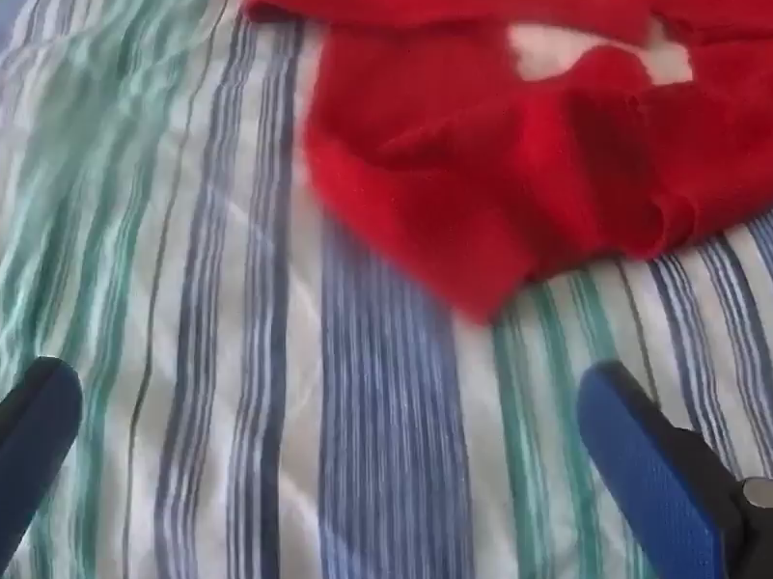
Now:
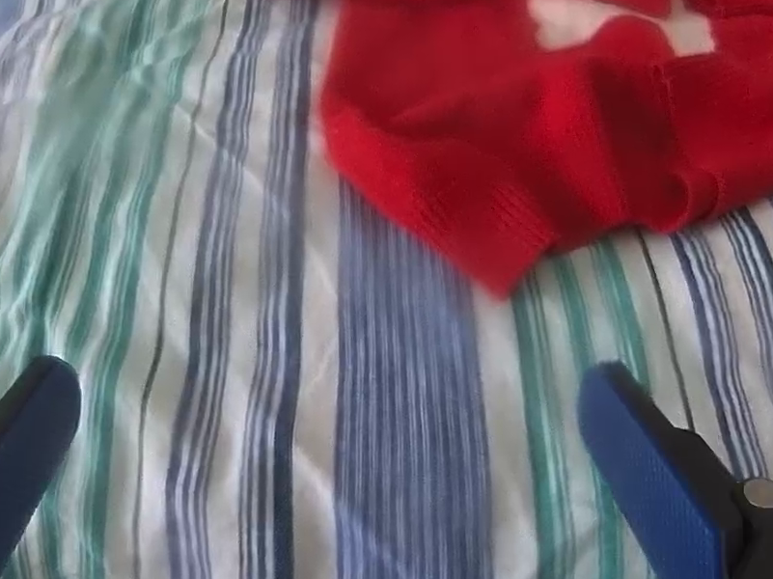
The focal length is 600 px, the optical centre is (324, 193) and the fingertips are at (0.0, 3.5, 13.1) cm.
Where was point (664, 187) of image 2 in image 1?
[641, 214]
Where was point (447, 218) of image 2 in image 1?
[428, 247]
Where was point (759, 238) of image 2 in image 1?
[735, 263]
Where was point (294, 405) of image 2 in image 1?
[280, 430]
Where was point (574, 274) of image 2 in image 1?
[552, 300]
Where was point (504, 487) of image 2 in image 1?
[484, 509]
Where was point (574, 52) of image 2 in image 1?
[554, 82]
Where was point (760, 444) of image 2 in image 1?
[738, 461]
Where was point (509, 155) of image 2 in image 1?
[489, 185]
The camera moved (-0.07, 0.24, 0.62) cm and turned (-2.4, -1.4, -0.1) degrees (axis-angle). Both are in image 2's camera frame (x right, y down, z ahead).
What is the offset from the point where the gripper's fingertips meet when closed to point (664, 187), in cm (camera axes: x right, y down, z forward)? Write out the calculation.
Match in image 1: (641, 214)
Lens distortion: too large to triangulate
Depth by eye ≈ 22.8 cm
Right of the camera ≈ 14.6 cm
Down from the camera ≈ -0.2 cm
From the fingertips = (right, down, depth) − fingertips = (14.6, -0.2, 22.8) − (0.0, 3.5, 13.1) = (14.6, -3.7, 9.7) cm
Would the fingertips close on that exact spot? no
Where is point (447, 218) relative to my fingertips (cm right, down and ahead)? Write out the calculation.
Match in image 1: (428, 247)
Lens distortion: small
Corrected for the turn = (428, 247) rotated by (2.4, 1.4, 0.1) degrees = (443, 222)
Parallax in x = 443 − 447 = -4 px, too small to triangulate
Depth by eye ≈ 23.0 cm
Right of the camera = (x − centre x) × depth ÷ focal length = (447 − 324) × 23.0 ÷ 600 = 4.7 cm
Down from the camera = (y − centre y) × depth ÷ focal length = (218 − 193) × 23.0 ÷ 600 = 1.0 cm
From the fingertips = (right, down, depth) − fingertips = (4.7, 1.0, 23.0) − (0.0, 3.5, 13.1) = (4.7, -2.5, 9.9) cm
Would the fingertips close on that exact spot? no
